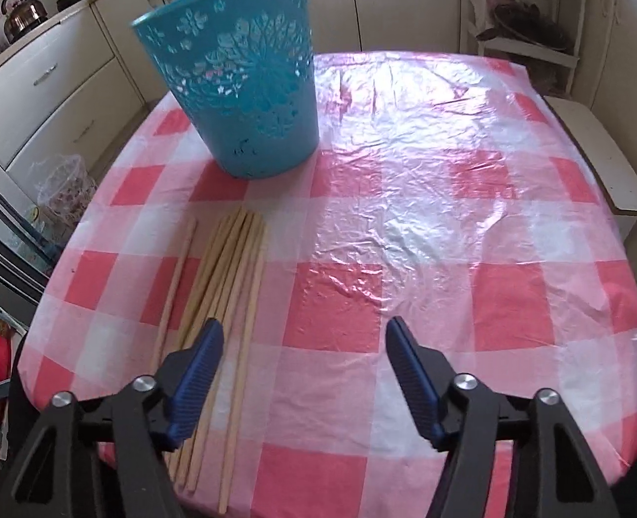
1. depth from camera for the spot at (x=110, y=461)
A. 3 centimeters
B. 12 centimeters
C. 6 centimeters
B
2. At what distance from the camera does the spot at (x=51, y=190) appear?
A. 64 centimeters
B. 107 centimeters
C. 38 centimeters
A
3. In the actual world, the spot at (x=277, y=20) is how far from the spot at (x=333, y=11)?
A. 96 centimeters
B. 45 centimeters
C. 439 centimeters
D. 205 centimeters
A
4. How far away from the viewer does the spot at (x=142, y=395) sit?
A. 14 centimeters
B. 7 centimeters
B
